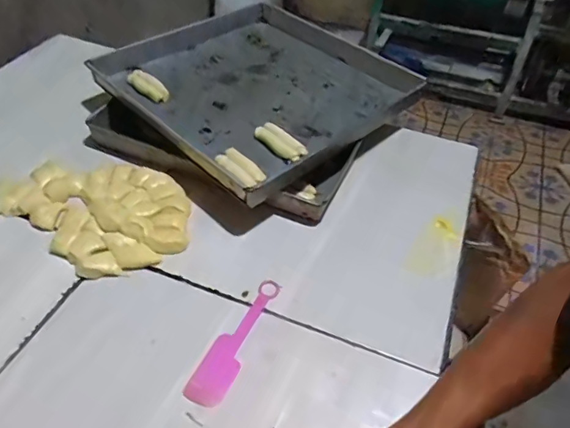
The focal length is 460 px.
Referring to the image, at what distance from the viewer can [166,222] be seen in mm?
691

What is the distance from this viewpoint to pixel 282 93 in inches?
35.04

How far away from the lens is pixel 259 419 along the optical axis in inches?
20.41

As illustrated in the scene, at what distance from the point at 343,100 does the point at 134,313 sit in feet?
1.726

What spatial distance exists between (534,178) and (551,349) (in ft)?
6.889

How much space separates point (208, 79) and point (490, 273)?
2.976ft

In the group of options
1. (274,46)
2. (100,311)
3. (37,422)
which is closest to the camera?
(37,422)

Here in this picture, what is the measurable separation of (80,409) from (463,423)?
40.1 cm

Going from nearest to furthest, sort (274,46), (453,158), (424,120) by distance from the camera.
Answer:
(453,158)
(274,46)
(424,120)

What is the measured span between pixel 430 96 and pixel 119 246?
93.02 inches

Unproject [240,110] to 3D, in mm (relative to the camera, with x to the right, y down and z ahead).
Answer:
(-83, -191, 850)

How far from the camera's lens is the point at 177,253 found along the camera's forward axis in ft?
2.219

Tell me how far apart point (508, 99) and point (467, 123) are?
0.280 metres

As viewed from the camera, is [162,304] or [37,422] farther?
[162,304]

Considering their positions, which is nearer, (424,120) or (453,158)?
(453,158)

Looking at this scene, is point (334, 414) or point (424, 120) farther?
point (424, 120)

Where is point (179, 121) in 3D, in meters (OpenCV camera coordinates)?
(-0.179, -0.158, 0.782)

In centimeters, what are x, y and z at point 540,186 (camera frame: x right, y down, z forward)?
(122.8, -13.4, 220.8)

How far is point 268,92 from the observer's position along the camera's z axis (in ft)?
2.946

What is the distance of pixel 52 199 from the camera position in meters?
0.730

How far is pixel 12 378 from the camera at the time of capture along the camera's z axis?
1.723 feet

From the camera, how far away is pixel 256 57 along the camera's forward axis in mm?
1059

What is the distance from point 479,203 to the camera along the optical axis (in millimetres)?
1371
